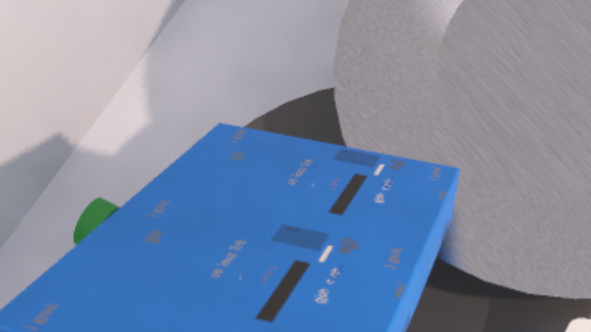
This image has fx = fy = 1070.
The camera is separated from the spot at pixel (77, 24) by 57.9 centimetres.
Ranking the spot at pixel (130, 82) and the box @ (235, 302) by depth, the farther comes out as the spot at pixel (130, 82).
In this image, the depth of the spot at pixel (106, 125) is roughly 65.0 centimetres.
